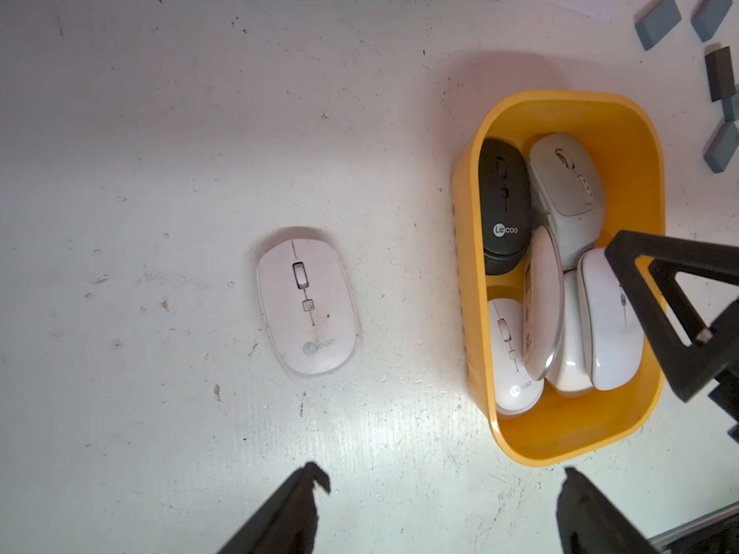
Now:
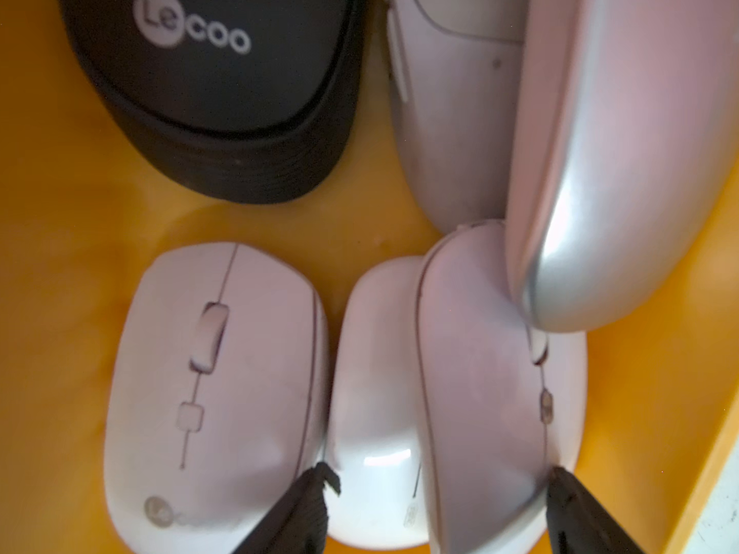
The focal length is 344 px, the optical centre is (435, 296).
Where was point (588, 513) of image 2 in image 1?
on the gripper
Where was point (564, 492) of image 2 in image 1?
on the gripper
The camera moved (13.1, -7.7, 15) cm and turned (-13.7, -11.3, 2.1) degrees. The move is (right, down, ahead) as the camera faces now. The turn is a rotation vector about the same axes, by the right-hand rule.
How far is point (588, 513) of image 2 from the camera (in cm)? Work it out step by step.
Same point in image 1: it moves with the camera, so can't triangulate
Depth by eye ≈ 7.5 cm
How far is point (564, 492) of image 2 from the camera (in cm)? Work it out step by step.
Same point in image 1: it moves with the camera, so can't triangulate
Depth by eye ≈ 8.2 cm
